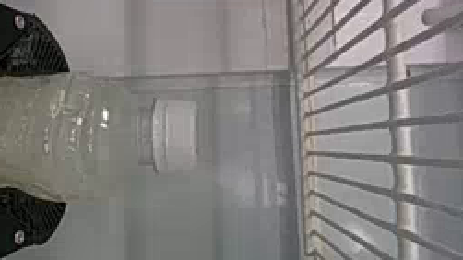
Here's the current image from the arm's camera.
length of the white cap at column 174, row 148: 29 mm
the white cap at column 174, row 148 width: 17 mm
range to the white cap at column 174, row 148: 162 mm
